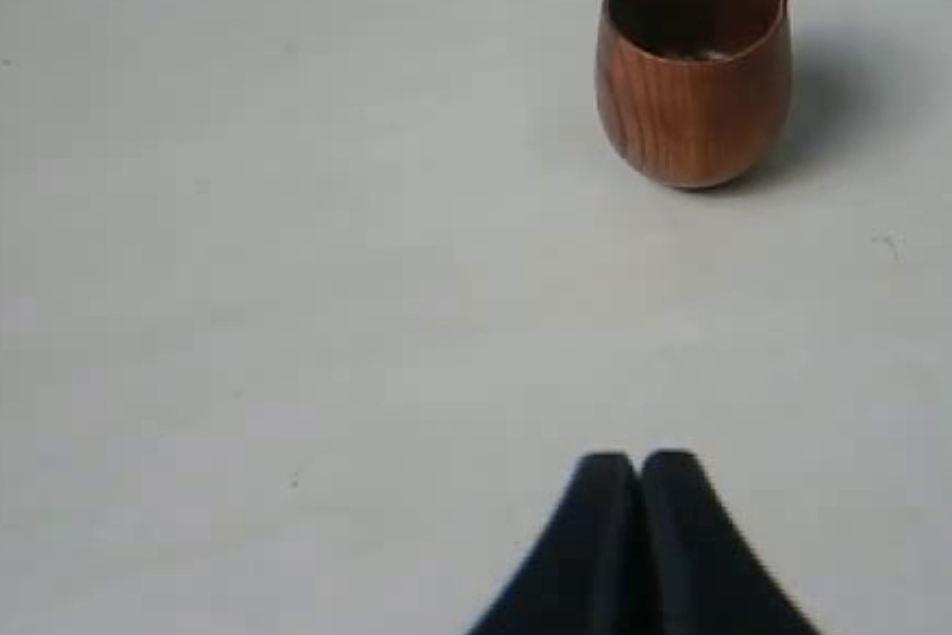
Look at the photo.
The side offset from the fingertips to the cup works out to 20 mm to the right.
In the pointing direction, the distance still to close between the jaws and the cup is 258 mm.
